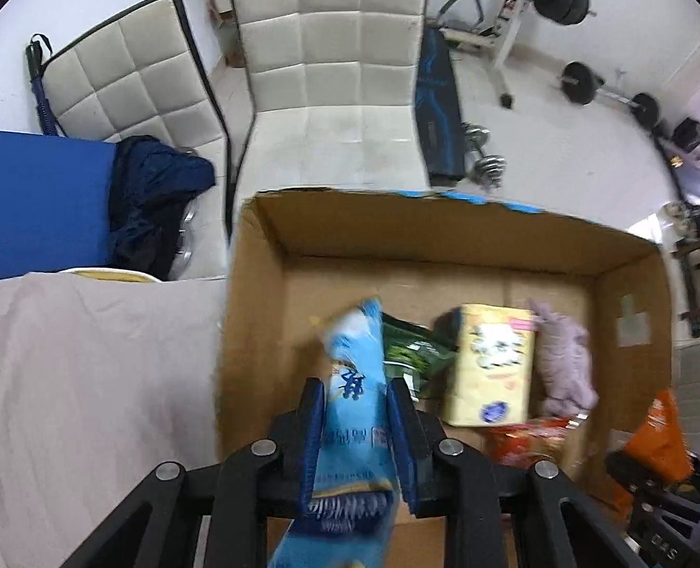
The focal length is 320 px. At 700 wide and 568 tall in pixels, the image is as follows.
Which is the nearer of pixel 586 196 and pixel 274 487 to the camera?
pixel 274 487

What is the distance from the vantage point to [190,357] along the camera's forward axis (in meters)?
0.248

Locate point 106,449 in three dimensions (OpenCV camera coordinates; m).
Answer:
(-0.246, 0.161, 0.218)

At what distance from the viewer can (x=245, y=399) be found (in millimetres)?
169

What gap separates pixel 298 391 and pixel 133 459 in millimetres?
187

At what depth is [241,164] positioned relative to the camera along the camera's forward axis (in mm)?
651

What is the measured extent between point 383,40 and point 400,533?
2.566ft

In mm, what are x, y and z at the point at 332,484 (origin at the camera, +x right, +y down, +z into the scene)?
(-6, 68, 93)

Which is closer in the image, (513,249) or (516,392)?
(516,392)

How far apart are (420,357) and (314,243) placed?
0.111 metres

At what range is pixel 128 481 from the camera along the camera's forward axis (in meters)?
0.211

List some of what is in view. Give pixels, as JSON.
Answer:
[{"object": "cloth-covered table", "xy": [63, 365]}]

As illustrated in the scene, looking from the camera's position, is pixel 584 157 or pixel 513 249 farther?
pixel 584 157

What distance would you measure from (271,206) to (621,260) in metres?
0.292

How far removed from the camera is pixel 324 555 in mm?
76

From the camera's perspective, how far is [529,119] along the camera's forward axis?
1.229 meters

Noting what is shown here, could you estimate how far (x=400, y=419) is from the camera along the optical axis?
89 mm

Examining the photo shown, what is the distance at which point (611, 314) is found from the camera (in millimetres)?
231
